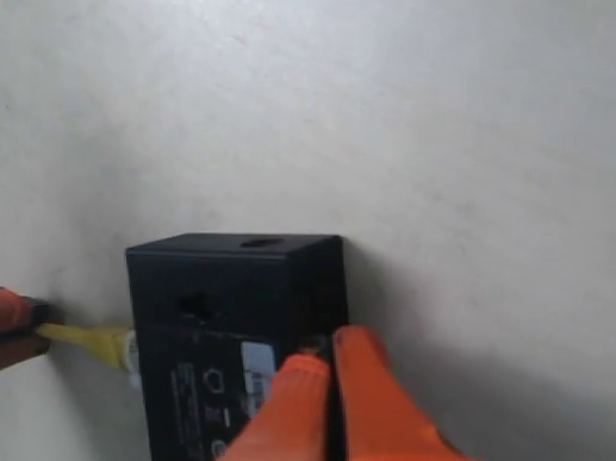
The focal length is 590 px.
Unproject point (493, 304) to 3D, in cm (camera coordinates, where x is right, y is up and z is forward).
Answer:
(3.6, -1.4, 11.2)

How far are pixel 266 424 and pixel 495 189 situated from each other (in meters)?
0.059

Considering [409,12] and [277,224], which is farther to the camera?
[277,224]

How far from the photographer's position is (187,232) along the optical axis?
158mm

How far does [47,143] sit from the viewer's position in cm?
18.6

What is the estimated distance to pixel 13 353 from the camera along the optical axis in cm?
18.2

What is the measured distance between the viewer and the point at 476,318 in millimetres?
115

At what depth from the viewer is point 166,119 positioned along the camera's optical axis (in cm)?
15.4

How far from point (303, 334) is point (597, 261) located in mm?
54

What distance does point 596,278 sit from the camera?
0.331 ft

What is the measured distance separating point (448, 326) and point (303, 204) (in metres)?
0.042

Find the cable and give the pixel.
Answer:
(95, 340)

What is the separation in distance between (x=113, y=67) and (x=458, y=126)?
99 millimetres

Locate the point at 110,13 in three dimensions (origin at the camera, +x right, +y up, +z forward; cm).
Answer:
(-5.2, 5.8, 15.8)

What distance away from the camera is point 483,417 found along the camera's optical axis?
11.8cm

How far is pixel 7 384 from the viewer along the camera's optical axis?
22.9cm

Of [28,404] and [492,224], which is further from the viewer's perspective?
[28,404]

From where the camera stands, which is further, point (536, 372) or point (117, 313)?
point (117, 313)
